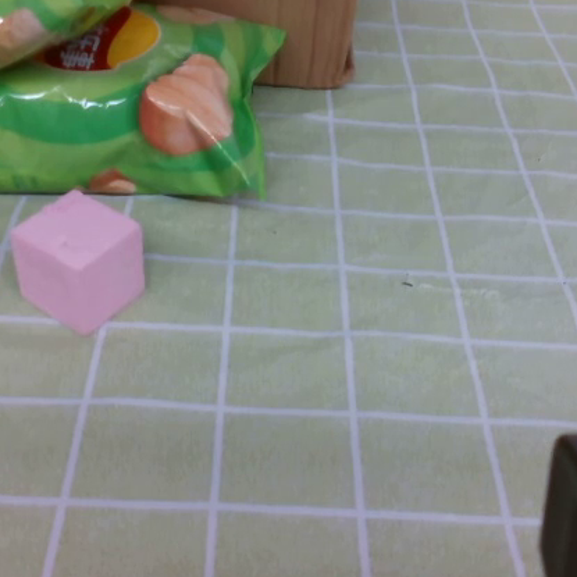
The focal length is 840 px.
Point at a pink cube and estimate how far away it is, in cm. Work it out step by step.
Location: (78, 248)
Opposite edges: (27, 299), (133, 220)
Size in the image = sqrt((133 - 27)^2 + (299 - 220)^2) = 132 px
Physical size ≈ 5.3 cm
Distance from the camera = focal length * physical size / size in the image = 840 * 5.3 / 132 = 33.7 cm
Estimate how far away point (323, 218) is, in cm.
38.9
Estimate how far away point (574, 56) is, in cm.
52.9
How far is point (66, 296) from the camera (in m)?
0.315
